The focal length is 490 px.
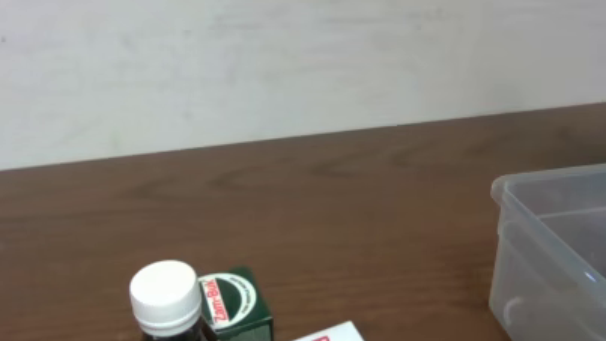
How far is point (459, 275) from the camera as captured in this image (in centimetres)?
37.9

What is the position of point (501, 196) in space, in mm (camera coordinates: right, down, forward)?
(121, 16, 297)

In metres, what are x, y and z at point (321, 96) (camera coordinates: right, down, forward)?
(0.023, -0.091, 0.622)

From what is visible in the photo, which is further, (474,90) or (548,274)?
(474,90)

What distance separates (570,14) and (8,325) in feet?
2.35

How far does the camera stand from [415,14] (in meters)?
0.60

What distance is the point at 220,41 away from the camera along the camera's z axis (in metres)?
0.57

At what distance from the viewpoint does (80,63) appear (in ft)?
1.79

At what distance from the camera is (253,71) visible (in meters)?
0.59

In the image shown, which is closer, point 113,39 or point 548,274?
point 548,274

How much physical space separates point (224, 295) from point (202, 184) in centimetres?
22.3

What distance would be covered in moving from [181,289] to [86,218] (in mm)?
309

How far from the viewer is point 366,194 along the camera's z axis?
501 mm

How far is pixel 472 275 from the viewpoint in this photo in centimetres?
37.9

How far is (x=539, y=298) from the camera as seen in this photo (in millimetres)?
269

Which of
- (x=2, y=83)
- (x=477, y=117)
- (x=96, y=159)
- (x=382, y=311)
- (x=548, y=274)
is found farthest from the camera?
(x=477, y=117)

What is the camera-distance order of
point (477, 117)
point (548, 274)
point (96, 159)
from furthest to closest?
point (477, 117), point (96, 159), point (548, 274)

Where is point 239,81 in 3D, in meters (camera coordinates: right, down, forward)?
(-0.075, -0.105, 0.591)

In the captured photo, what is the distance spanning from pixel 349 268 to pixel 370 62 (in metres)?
0.31

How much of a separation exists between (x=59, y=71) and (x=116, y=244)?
0.23 meters

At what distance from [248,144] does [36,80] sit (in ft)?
0.81

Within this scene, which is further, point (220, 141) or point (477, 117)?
point (477, 117)

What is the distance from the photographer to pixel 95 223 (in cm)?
46.2
